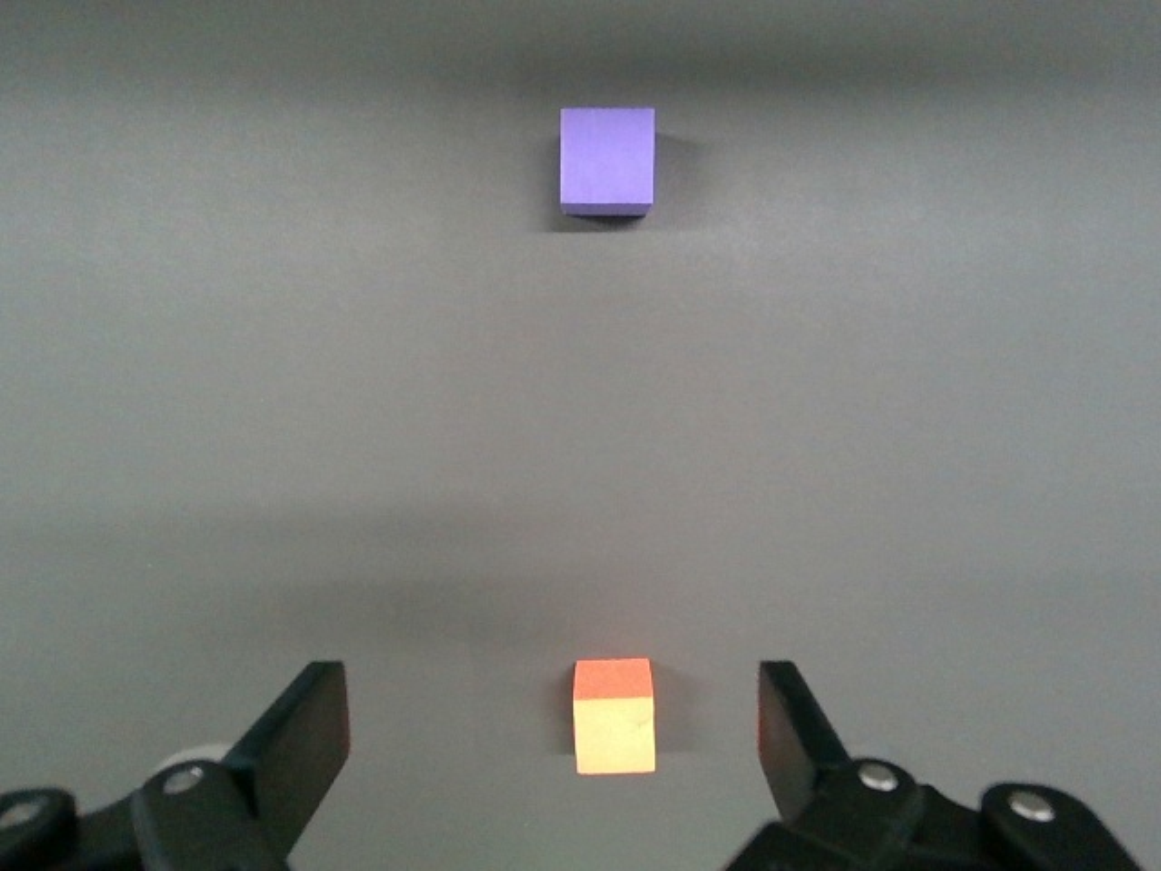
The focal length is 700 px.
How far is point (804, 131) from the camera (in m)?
0.51
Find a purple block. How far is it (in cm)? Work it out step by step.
Position in the image: (606, 144)
Endpoints: (561, 161), (653, 161)
Span in pixels = 653 − 561 = 92 px
Actual span ≈ 6.1 cm
Depth = focal length × actual span ÷ span in pixels = 700 × 6.1 ÷ 92 = 46.4 cm
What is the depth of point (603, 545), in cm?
56.3
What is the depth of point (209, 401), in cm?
54.7
